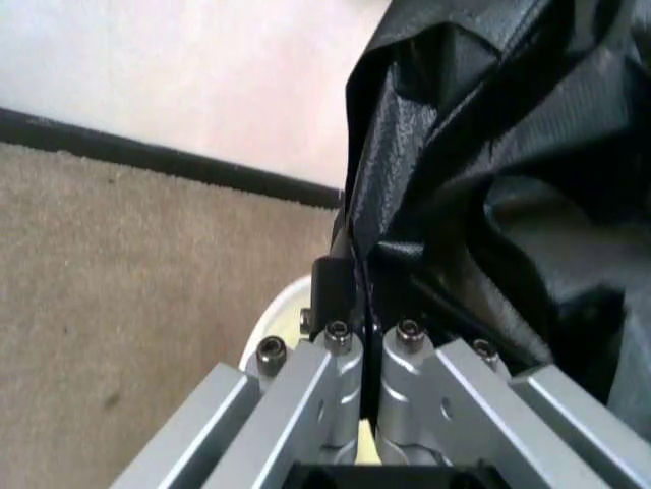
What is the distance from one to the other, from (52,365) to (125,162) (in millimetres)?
267

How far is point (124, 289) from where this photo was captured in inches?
20.09

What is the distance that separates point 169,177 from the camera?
0.612m

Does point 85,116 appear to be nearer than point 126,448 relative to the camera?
No

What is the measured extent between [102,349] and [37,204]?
0.199 meters

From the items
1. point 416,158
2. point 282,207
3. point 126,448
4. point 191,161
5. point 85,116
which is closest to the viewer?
point 416,158

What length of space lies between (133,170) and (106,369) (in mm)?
262

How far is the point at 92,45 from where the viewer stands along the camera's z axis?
43.2cm

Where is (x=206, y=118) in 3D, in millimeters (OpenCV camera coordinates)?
(-195, -157, 549)

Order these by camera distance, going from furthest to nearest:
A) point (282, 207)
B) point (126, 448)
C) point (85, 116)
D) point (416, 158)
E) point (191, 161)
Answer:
point (282, 207) > point (191, 161) > point (85, 116) > point (126, 448) > point (416, 158)

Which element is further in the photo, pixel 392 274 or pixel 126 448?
pixel 126 448

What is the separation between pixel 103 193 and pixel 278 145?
0.993 ft

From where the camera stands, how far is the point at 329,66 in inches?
20.41

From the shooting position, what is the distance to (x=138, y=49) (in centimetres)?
44.6

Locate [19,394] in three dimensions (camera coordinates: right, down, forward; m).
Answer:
(-0.383, 0.143, 0.411)

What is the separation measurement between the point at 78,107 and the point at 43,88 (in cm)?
4.2

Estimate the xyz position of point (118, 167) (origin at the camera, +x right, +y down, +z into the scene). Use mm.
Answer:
(-359, -100, 572)

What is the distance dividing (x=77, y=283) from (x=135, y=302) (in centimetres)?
8.0

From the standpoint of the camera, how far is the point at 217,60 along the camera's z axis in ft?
1.566

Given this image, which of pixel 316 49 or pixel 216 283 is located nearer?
pixel 316 49

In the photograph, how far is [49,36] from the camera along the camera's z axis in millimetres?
416

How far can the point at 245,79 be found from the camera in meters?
0.509

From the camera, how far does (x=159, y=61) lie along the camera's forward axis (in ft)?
1.522
